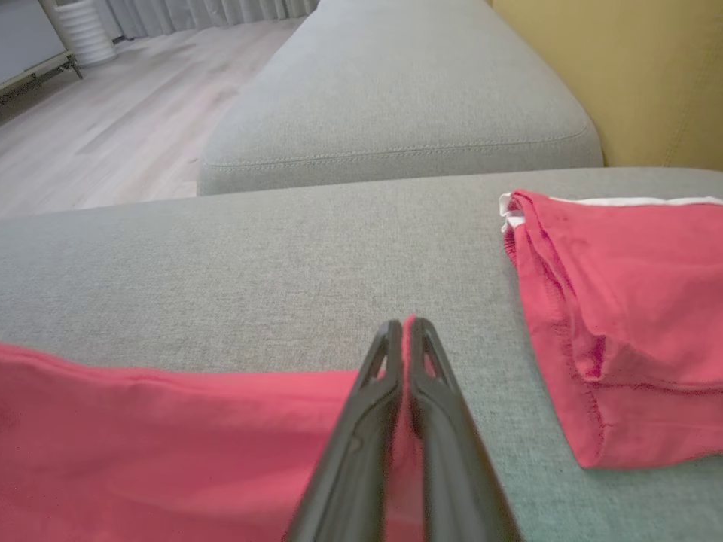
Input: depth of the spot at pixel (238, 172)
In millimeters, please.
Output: about 501 millimeters
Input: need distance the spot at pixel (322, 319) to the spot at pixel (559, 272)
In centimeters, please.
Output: about 12.4 centimeters
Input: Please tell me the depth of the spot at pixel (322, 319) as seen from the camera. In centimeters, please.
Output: about 20.8 centimeters
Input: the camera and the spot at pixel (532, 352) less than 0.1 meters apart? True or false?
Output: false
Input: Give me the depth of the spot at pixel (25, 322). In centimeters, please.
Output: about 24.6 centimeters
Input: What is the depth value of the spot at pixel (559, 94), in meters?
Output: about 0.503 meters
